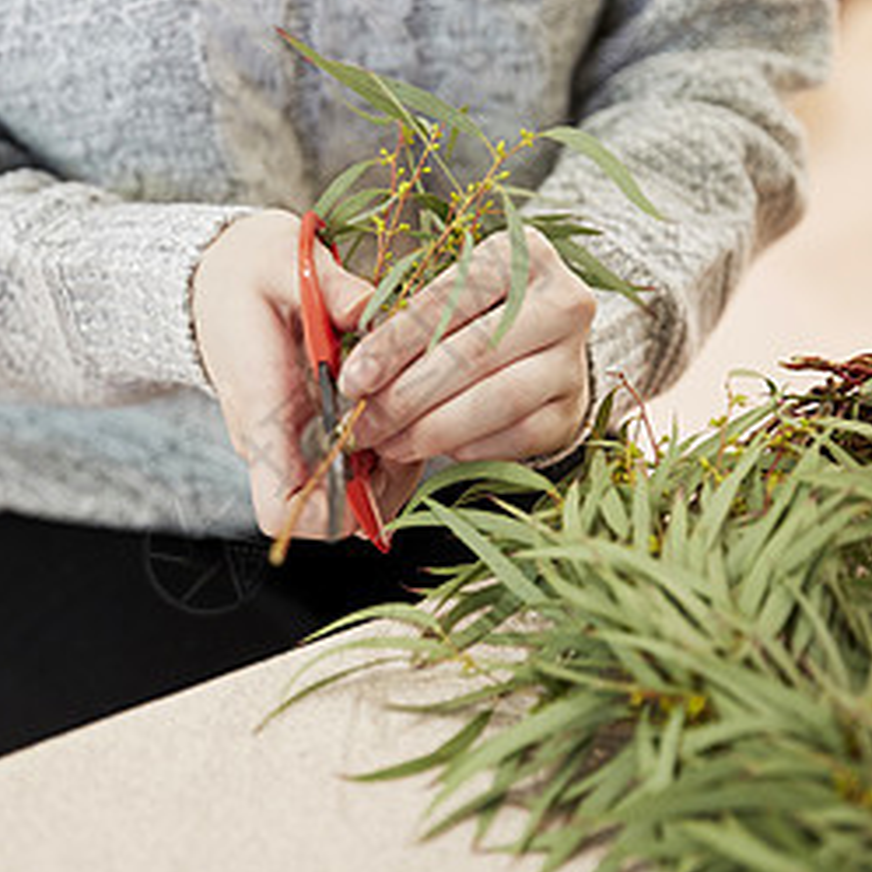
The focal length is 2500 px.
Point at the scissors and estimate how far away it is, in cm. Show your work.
Position in the image: (327, 400)
Edge pixels: (302, 218), (379, 551)
Size in the image = sqrt((379 - 302)^2 + (551 - 218)^2) = 342 px
True size: about 13.5 cm
Distance = focal length * true size / size in the image = 2500 * 13.5 / 342 = 98.7 cm
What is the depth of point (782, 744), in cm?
82.9
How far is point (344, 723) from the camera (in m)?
0.905
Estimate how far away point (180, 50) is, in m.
1.156
